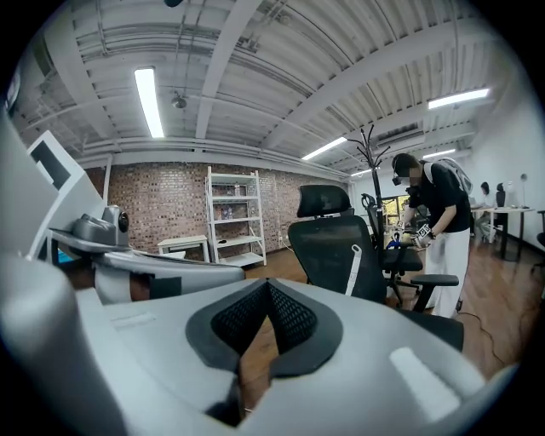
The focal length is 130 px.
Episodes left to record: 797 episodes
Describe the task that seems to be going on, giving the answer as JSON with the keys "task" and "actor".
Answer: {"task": "handling something beside an office chair while wearing gear on the head and hands", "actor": "standing person in a dark top and white pants"}
Depth to the surface at (350, 157), please. Report lengths in cm.
Answer: 385 cm
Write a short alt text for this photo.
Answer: Fisheye view of a brick-walled office with a black mesh chair, a white shelf and a person standing at the right.
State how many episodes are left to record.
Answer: 797 episodes
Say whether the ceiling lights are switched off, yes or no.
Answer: No, they are lit.
